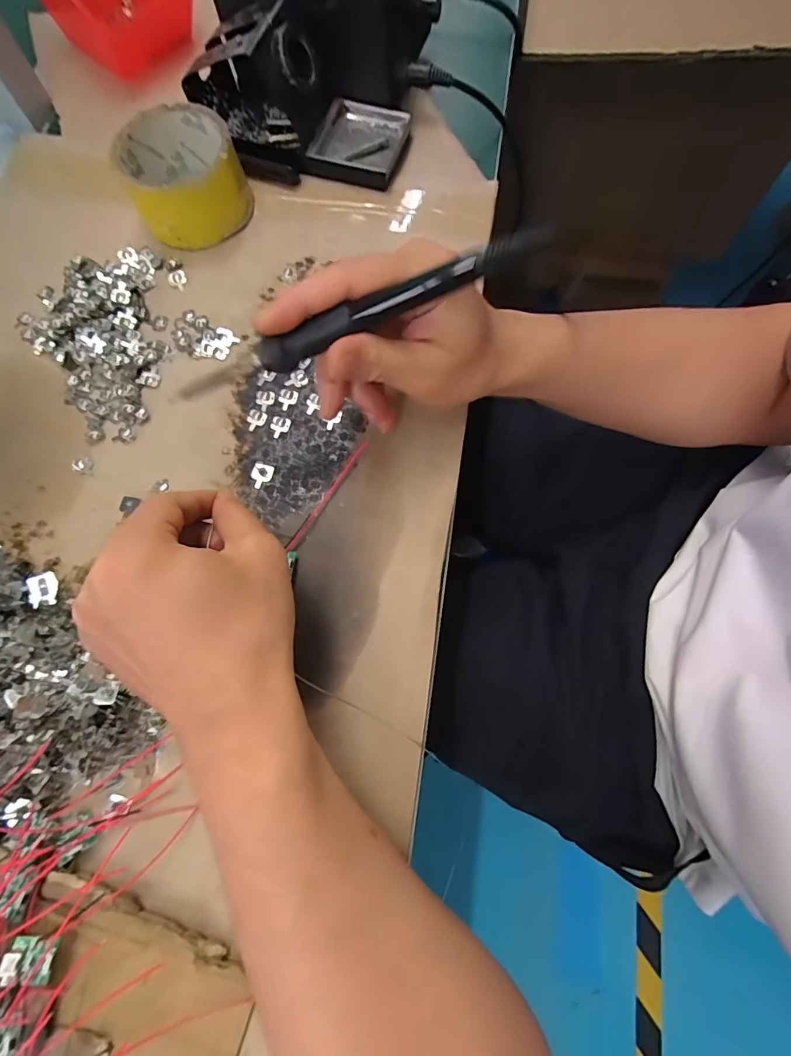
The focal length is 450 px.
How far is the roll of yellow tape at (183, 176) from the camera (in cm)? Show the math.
Edge pixels: (150, 108), (221, 243)
True span ~ 11.5 cm
Span in the image = sqrt((221 - 150)**2 + (243 - 108)**2) = 153 px
Depth = focal length * true span / span in the image = 450 * 11.5 / 153 = 33.8 cm
